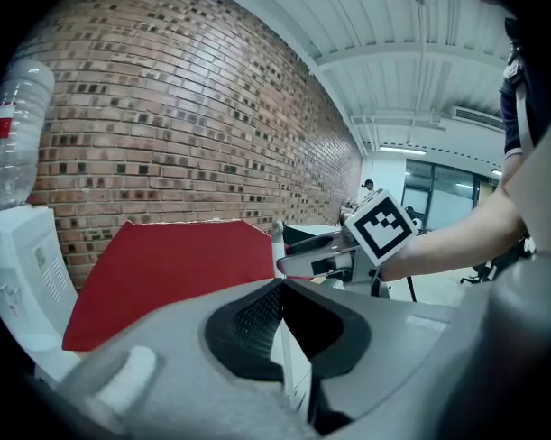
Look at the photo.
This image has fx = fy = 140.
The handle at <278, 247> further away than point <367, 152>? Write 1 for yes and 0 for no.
0
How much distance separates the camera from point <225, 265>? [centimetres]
I'd say 34.0 centimetres.
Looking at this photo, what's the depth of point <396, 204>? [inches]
Its depth is about 4.4 inches.
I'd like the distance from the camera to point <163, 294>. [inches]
7.8 inches or so.
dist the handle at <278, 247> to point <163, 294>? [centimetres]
~23.4 centimetres
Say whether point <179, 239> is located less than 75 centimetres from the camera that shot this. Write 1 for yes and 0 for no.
1
